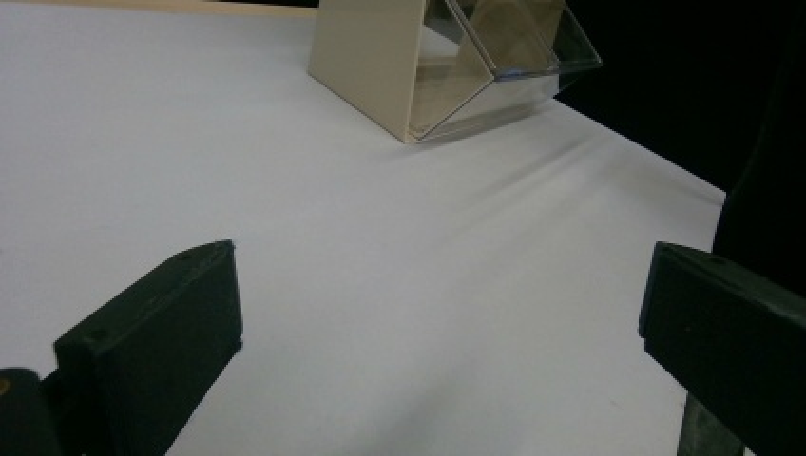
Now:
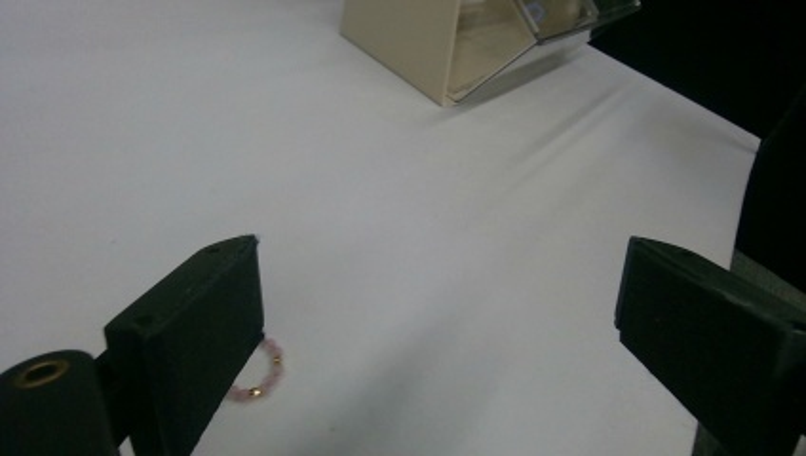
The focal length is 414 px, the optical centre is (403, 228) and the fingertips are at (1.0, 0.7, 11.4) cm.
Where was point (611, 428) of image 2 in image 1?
out of view
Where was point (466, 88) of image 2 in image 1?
[429, 126]
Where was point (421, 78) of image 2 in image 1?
[383, 115]
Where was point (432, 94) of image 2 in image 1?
[394, 130]
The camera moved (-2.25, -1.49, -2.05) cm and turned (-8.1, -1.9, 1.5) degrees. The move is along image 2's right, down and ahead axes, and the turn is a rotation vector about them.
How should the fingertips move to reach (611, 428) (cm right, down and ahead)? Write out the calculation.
In image 1: out of view, so can't triangulate
Depth ≈ 19.4 cm
Right of the camera = (x - centre x) * depth / focal length = (611 - 403) * 19.4 / 414 = 9.7 cm
Down from the camera = (y - centre y) * depth / focal length = (428 - 228) * 19.4 / 414 = 9.4 cm
Offset = (right, down, depth) - fingertips = (9.7, 9.4, 19.4) - (1.0, 0.7, 11.4) = (8.7, 8.7, 8.0) cm
If I closed now, would that point be between the fingertips? no
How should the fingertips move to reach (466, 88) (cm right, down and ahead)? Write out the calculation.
In image 1: (429, 126)
Lens distortion: small
Without the rotation = (429, 126) rotated by (8.1, 1.9, -1.5) degrees = (441, 60)
Parallax in y = 60 - 88 = -28 px
Pixels from centre = 60 - 228 = -168 px
Depth = (focal length * move down - pixels from centre * move ahead) / parallax = (414 * (-1.49) - (-168) * (-2.05)) / (-28) = (-616.86 - 344.4) / (-28) = -961.26 / (-28) = 34.3 cm
Right of the camera = (x - centre x) * depth / focal length = (466 - 403) * 34.3 / 414 = 5.2 cm
Down from the camera = (y - centre y) * depth / focal length = (88 - 228) * 34.3 / 414 = -11.6 cm
Offset = (right, down, depth) - fingertips = (5.2, -11.6, 34.3) - (1.0, 0.7, 11.4) = (4.2, -12.3, 22.9) cm
If I closed now, would that point be between the fingertips? no
